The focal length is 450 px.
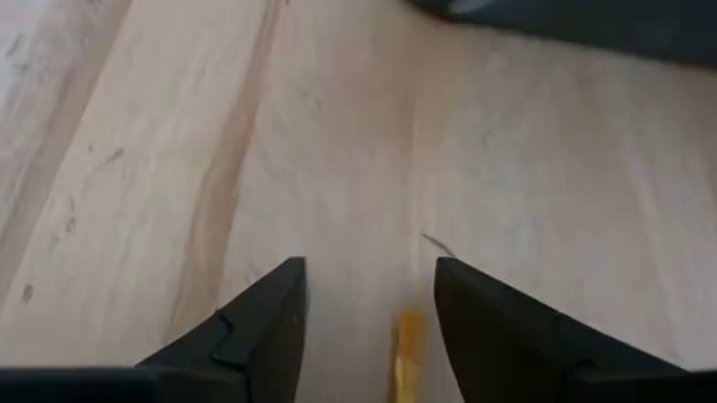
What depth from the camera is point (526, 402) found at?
68 millimetres

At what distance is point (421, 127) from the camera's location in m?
0.131

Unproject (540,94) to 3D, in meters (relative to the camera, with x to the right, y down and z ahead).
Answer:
(0.056, -0.033, 0.142)

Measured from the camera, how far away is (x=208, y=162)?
11.8cm

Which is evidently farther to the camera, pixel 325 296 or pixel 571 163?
pixel 571 163

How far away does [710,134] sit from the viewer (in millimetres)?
143

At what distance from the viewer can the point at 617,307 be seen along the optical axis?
0.116 m

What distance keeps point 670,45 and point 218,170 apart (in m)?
0.149

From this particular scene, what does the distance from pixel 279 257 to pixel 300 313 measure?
0.023 metres

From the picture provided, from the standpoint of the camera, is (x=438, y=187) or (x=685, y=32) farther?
(x=685, y=32)

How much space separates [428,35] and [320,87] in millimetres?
41

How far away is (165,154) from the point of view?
0.385 ft

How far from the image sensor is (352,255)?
0.113m

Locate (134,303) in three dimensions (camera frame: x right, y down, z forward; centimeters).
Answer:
(-5.3, 2.4, 10.2)

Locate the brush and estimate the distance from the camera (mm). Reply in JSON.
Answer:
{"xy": [408, 361], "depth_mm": 104}

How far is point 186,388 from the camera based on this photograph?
3.8 cm

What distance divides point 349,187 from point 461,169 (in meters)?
0.032
